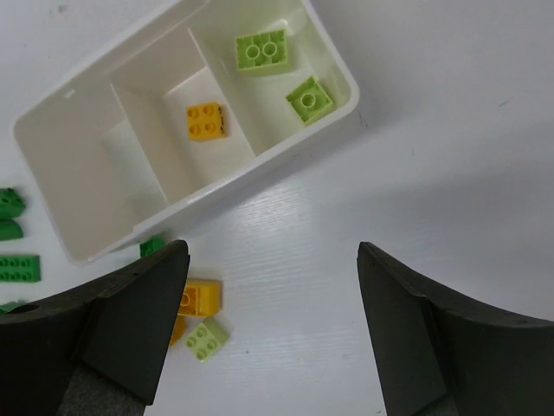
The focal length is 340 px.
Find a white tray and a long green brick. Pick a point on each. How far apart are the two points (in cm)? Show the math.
White tray: pixel (119, 172), depth ≈ 37.1 cm
Long green brick: pixel (22, 269), depth ≈ 39.4 cm
Offset in the image plane ≈ 16.9 cm
Depth offset = 39.4 - 37.1 = 2.3 cm
Distance = √(offset in the image plane² + depth offset²) = √(16.9² + 2.3²) = 17.1 cm
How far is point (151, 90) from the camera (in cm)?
33.6
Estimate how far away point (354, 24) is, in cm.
31.4
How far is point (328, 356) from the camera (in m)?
0.334
